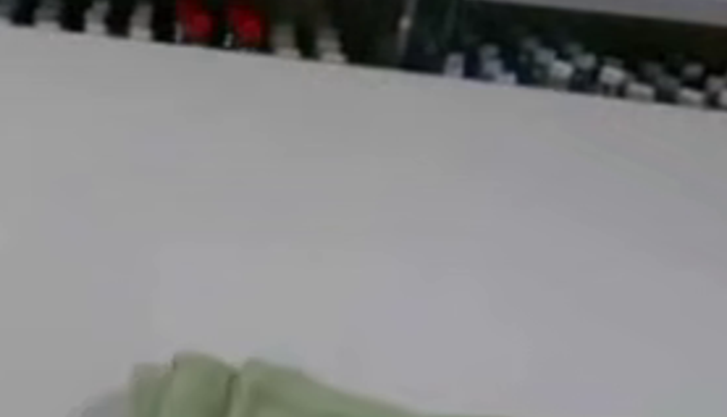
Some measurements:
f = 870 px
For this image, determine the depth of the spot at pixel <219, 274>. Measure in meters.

Close to 0.352 m.

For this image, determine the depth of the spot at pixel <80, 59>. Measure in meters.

Close to 0.525 m.

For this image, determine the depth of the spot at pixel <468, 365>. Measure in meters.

Close to 0.337 m.

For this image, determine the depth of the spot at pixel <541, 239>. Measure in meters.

Close to 0.443 m.

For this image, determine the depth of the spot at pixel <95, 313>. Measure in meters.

Close to 0.308 m.

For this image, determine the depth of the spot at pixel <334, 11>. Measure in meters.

Close to 1.526 m.

